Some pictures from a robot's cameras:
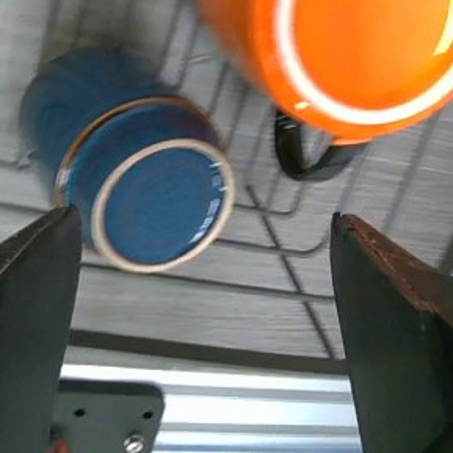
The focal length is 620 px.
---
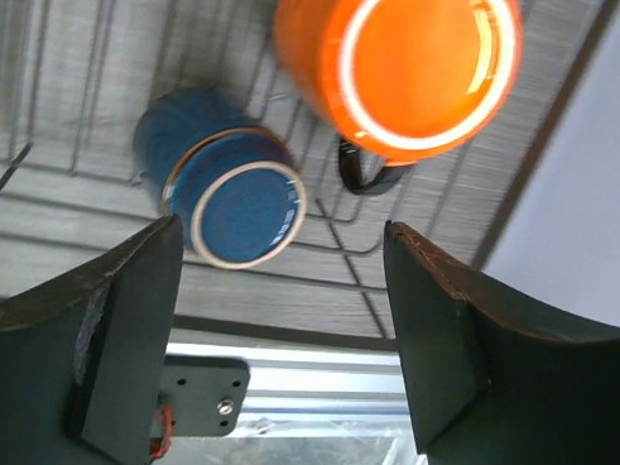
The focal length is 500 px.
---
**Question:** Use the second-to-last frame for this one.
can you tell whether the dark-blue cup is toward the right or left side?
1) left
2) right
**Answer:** 1) left

